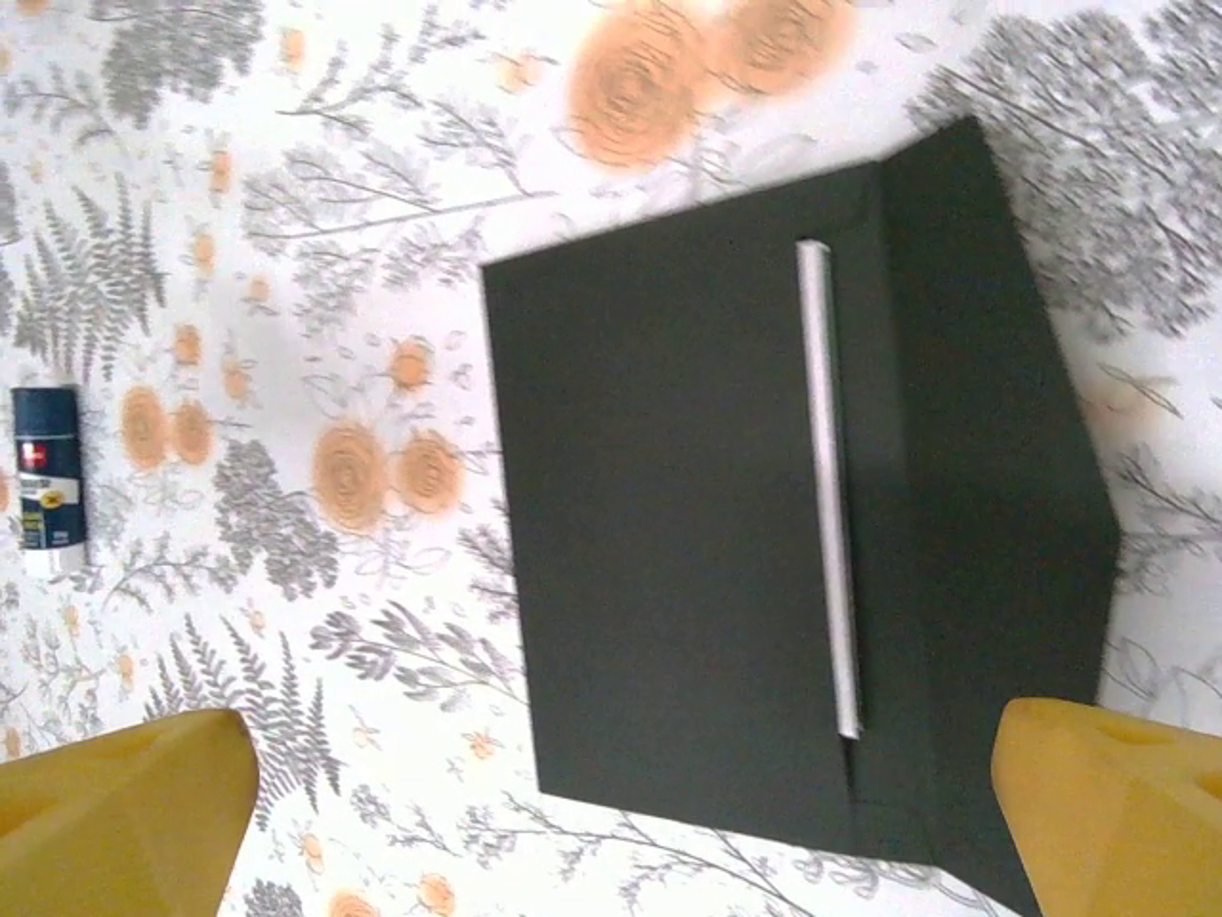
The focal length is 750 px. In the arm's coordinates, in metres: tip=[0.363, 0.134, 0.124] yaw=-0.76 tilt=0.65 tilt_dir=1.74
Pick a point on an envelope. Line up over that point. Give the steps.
Envelope: at (652, 371)
Spot straight below the gripper: (845, 572)
Offset right in the image ≈ -0.055 m
Offset up in the image ≈ 0.052 m
Image right, in the arm's axes = (cos(yaw), sin(yaw)) = (cos(-0.76), sin(-0.76)) = (0.725, -0.689)
Image up, in the arm's axes = (-sin(yaw), cos(yaw)) = (0.689, 0.725)
Move = offset right · image right + offset up · image up = -0.055 · (0.725, -0.689) + 0.052 · (0.689, 0.725) = (-0.004, 0.076) m
New position = tip + move = (0.363, 0.134) + (-0.004, 0.076) = (0.359, 0.210) m
Distance to move = √((-0.004)² + 0.076²) = 0.076 m
Lined up before the move (within 0.02 m)? 0.076 ≥ 0.02, so no
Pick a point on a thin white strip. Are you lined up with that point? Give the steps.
Thin white strip: at (812, 253)
Spot straight below the gripper: (845, 572)
Offset right in the image ≈ -0.009 m
Offset up in the image ≈ 0.080 m
Image right, in the arm's axes = (cos(yaw), sin(yaw)) = (cos(-0.76), sin(-0.76)) = (0.725, -0.689)
Image up, in the arm's axes = (-sin(yaw), cos(yaw)) = (0.689, 0.725)
Move = offset right · image right + offset up · image up = -0.009 · (0.725, -0.689) + 0.080 · (0.689, 0.725) = (0.049, 0.064) m
New position = tip + move = (0.363, 0.134) + (0.049, 0.064) = (0.412, 0.198) m
Distance to move = √(0.049² + 0.064²) = 0.081 m
Lined up (within 0.02 m)? 0.081 ≥ 0.02, so no
